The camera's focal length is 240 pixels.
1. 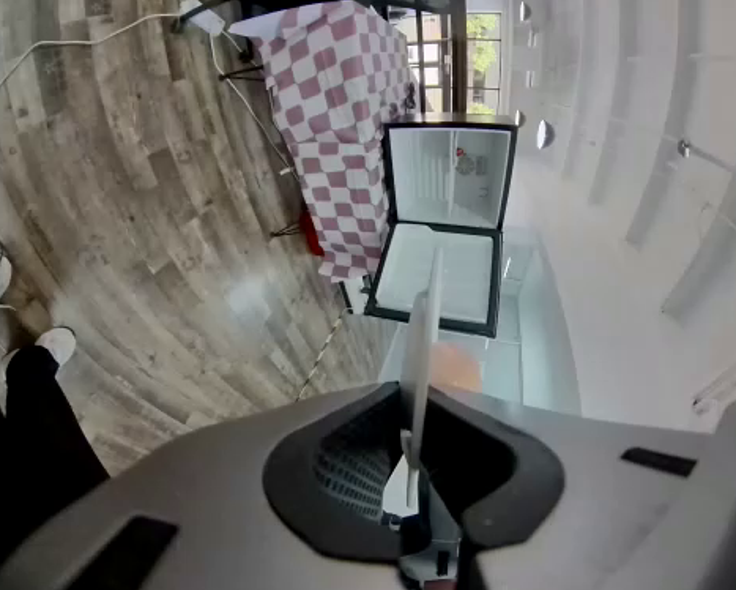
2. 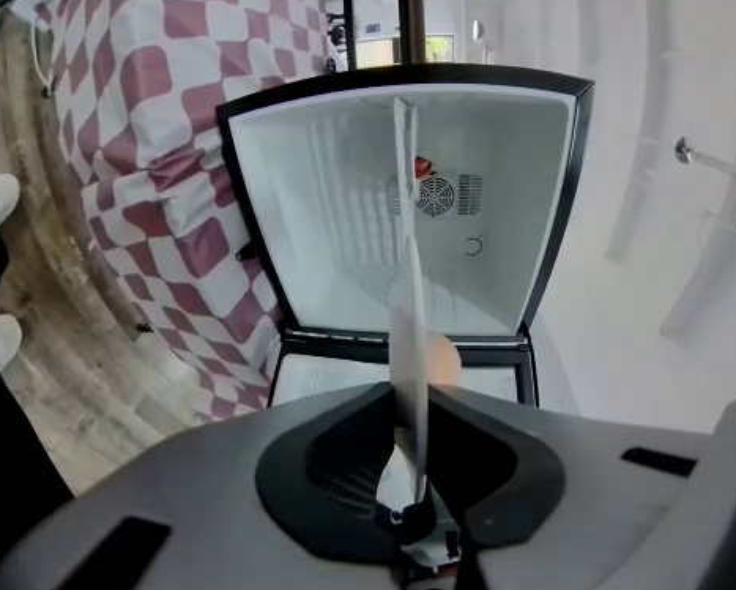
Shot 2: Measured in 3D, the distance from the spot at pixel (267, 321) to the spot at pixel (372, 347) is 0.21 m.
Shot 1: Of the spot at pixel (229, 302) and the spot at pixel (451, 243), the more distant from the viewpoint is the spot at pixel (229, 302).
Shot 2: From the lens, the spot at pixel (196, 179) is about 0.26 m away.
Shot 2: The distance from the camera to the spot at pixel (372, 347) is 0.41 m.
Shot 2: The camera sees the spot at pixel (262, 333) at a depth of 0.43 m.
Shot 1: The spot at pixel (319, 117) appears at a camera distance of 0.68 m.
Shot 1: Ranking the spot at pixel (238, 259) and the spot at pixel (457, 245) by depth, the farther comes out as the spot at pixel (238, 259).
